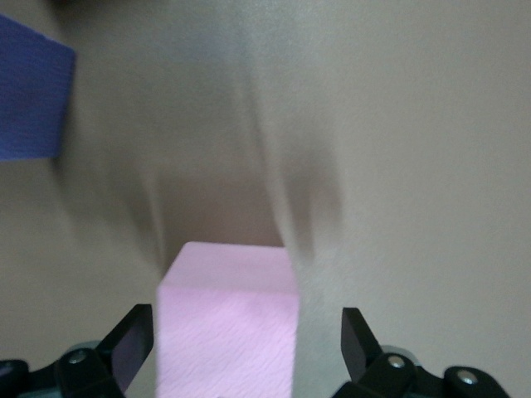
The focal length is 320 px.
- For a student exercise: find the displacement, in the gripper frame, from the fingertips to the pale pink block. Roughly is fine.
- 0 centimeters to the left, 2 centimeters up and 4 centimeters back
